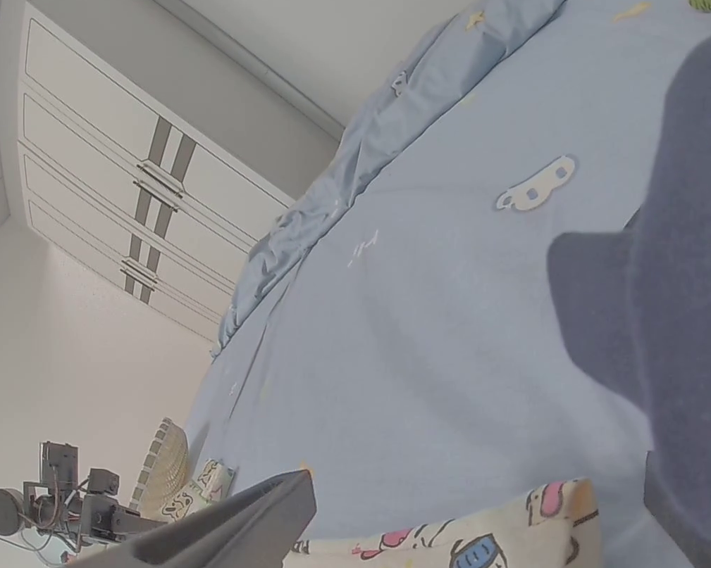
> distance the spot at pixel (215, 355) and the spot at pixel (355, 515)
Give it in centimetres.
129.4 cm
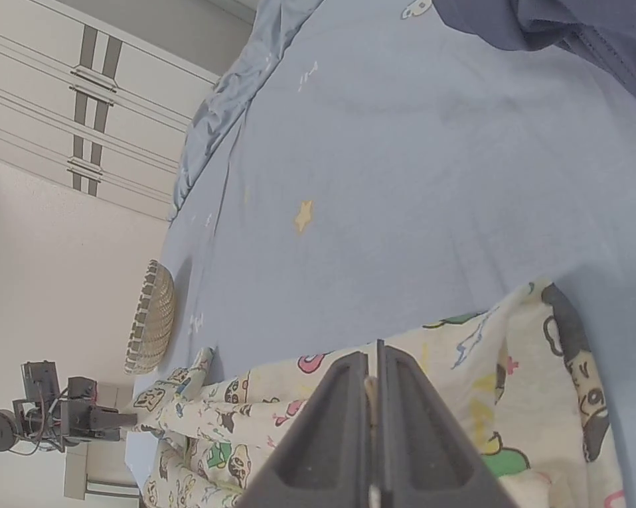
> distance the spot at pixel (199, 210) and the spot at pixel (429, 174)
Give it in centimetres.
77.6 cm
